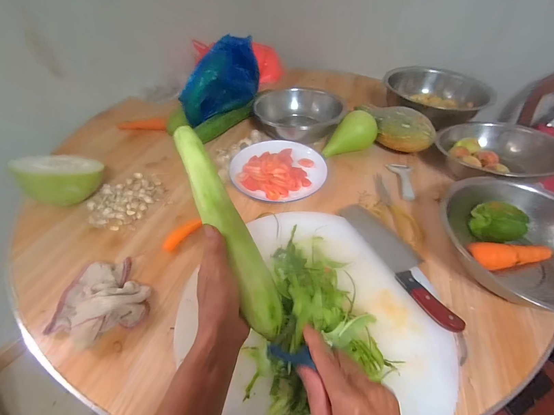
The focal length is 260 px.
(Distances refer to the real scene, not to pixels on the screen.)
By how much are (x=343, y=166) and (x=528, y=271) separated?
1.470ft

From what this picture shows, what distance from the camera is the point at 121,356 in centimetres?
40.3

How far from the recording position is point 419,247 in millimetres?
533

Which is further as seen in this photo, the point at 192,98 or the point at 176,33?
the point at 176,33

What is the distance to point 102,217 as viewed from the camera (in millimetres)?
592

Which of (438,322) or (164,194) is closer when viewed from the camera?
(438,322)

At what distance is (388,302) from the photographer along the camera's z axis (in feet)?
1.381

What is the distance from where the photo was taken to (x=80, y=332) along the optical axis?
39.9 centimetres

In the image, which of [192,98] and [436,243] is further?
[192,98]

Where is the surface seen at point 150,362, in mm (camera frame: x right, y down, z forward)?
(-194, 239, 404)

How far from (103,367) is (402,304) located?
468 mm

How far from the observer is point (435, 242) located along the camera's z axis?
1.769 ft

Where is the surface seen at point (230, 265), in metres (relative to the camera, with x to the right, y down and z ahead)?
(-0.056, 0.069, 0.313)

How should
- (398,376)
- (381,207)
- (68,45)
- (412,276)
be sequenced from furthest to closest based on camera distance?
(68,45)
(381,207)
(412,276)
(398,376)

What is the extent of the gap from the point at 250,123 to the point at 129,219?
1.436ft

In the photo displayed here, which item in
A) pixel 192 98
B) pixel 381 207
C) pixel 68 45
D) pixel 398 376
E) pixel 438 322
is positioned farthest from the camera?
pixel 68 45

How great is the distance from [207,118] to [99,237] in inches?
17.03

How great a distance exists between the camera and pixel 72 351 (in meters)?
0.397

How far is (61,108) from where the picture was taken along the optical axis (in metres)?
0.826

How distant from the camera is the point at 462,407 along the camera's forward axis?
0.358 metres

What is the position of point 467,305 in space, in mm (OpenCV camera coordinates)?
(330, 170, 453)

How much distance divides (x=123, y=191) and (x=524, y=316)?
33.28 inches

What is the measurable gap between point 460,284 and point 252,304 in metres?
0.408
